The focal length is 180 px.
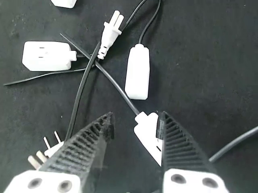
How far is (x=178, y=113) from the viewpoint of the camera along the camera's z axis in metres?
0.186

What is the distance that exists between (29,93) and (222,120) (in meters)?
0.215

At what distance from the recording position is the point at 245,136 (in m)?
0.166

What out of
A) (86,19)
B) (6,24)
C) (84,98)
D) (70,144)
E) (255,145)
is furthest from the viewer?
(6,24)

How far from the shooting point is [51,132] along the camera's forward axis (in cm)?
20.7

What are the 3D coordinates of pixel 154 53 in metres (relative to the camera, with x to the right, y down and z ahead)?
(0.031, -0.045, 0.203)

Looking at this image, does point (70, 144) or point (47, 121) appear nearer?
point (70, 144)

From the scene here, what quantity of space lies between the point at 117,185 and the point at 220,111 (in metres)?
0.124

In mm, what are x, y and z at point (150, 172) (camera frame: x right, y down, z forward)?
(23, 76, 179)

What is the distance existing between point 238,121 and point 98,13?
7.74 inches

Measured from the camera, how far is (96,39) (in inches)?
8.69

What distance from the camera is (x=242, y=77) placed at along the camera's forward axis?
0.596 feet

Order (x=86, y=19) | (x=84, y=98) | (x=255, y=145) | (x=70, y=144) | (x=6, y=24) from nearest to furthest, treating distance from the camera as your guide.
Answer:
(x=70, y=144)
(x=255, y=145)
(x=84, y=98)
(x=86, y=19)
(x=6, y=24)

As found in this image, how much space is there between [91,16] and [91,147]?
0.601 feet

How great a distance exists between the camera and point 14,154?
20.9cm

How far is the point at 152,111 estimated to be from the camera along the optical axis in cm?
19.1

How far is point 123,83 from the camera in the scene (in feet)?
0.666

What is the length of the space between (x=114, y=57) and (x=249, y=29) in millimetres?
145

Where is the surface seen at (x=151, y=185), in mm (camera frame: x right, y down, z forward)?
(24, 88, 176)

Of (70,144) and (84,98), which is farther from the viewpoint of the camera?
(84,98)

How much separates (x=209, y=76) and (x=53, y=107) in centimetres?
17.4

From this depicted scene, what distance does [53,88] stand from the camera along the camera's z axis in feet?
0.713

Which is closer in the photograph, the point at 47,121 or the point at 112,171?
the point at 112,171
